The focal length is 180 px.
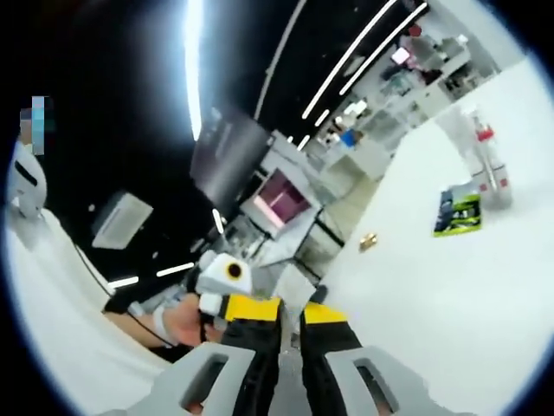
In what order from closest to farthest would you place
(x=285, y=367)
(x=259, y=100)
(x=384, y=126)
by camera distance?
(x=285, y=367) → (x=384, y=126) → (x=259, y=100)

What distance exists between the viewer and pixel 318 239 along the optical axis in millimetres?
2075

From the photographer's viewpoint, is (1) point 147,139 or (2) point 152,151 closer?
(1) point 147,139

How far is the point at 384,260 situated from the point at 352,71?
19.064ft

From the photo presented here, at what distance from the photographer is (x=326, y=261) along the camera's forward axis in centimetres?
211.9

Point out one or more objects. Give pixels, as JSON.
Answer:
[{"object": "table", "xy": [433, 313]}]

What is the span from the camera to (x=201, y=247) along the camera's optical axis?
16.670ft

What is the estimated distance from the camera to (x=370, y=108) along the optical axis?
4.410 meters

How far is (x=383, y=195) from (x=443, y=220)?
36.4 centimetres

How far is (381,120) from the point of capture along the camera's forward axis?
4.949 ft

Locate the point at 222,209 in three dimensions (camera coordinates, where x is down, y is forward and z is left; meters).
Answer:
(-0.043, 1.000, 0.378)

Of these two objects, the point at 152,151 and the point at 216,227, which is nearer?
the point at 152,151

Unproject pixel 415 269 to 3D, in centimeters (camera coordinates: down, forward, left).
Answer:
(10.0, 28.0, -24.1)

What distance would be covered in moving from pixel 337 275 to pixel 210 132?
0.747 m

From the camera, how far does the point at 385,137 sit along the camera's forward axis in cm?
163.1

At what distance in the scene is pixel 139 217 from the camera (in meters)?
2.073

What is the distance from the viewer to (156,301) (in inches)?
153.92

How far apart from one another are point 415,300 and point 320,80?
5248 millimetres
